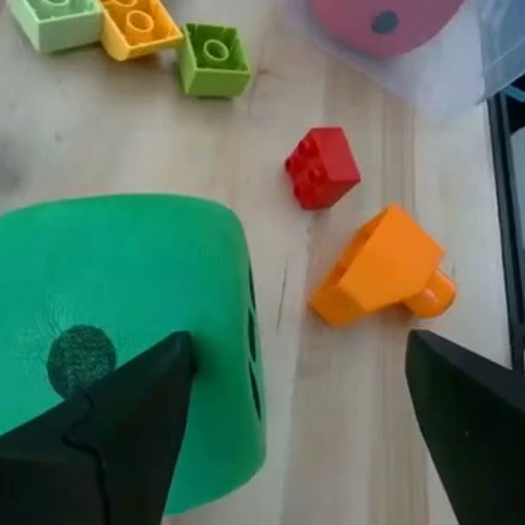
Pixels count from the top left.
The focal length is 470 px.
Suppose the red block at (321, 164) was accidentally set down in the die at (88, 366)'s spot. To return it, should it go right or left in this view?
Right.
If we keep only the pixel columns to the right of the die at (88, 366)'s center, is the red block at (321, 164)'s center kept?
Yes.
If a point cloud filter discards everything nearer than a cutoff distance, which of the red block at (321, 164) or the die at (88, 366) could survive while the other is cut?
The red block.
